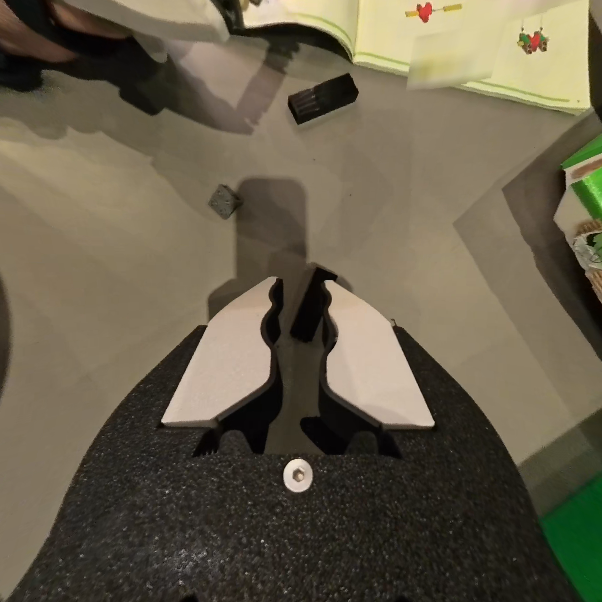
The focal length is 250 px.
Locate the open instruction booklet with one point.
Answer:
[456,49]

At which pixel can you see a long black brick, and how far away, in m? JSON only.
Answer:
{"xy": [322, 97], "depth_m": 0.175}

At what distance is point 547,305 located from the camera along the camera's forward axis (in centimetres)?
20.4

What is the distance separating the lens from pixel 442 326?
0.625 feet

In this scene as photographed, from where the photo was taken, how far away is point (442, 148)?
0.20 meters

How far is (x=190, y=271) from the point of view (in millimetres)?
167

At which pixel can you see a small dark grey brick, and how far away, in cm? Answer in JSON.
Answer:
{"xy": [224, 205], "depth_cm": 16.7}

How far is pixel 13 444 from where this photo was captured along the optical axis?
0.488 feet

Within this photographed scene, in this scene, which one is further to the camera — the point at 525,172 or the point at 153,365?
the point at 525,172

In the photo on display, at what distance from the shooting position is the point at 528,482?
7.69 inches

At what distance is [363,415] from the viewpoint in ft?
0.21

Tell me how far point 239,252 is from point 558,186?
264 millimetres

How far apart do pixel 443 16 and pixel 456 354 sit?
0.26 metres

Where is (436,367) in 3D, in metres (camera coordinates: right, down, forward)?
(0.042, 0.020, 0.078)

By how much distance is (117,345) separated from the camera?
0.16 meters

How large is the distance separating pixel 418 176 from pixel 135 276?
21.2 cm

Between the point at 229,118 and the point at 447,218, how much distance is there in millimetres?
174

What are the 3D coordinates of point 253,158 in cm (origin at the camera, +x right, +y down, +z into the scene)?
(-3.3, -9.9, 17.5)

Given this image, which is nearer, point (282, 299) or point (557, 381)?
point (282, 299)
